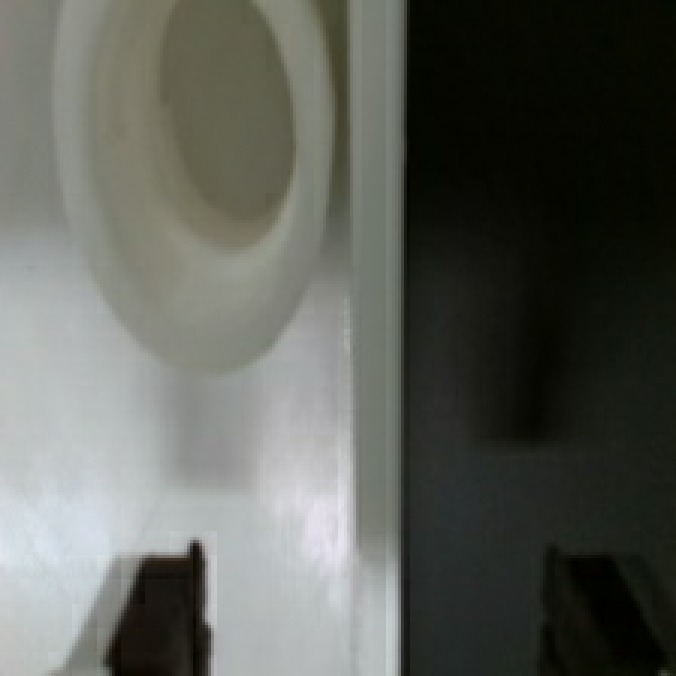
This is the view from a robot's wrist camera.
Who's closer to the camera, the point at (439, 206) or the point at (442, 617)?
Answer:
The point at (439, 206).
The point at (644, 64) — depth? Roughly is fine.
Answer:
96 millimetres.
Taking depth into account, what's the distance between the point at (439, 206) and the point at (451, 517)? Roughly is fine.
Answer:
44 millimetres.
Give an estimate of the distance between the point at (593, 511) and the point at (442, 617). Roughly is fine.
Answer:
40 millimetres.
